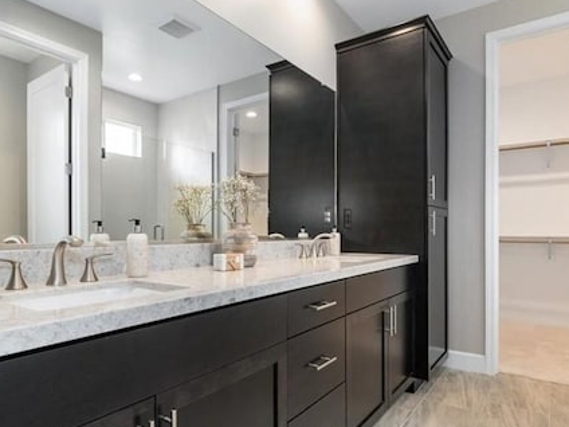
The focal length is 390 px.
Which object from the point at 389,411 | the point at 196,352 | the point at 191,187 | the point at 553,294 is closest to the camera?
the point at 196,352

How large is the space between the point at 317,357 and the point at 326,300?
0.23 metres

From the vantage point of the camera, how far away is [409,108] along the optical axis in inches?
105

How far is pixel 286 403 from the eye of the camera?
4.31ft

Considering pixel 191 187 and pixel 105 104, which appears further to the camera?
pixel 191 187

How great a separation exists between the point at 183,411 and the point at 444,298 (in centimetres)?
254

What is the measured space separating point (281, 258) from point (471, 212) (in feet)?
5.22

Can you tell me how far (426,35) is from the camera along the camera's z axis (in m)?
2.65

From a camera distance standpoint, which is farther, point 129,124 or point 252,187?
point 252,187

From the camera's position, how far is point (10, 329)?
0.63 m

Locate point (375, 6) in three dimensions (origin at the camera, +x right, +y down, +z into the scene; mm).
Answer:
(682, -1577, 3103)

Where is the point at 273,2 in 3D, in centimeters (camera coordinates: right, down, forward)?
(-7, -125, 238)

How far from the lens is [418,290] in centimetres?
264

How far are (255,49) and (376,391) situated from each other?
198cm

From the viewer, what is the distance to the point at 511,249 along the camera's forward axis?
4.74 meters

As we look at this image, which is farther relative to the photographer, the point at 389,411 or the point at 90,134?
the point at 389,411

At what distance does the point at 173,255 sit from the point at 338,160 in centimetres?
165

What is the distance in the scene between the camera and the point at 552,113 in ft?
14.7

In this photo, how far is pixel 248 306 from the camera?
1170mm

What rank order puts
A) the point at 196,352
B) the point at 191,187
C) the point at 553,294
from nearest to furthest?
1. the point at 196,352
2. the point at 191,187
3. the point at 553,294

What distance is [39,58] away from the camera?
4.28 feet

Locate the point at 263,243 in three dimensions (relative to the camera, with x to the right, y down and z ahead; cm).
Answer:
(-13, 18, 233)

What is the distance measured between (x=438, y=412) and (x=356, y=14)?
2915mm
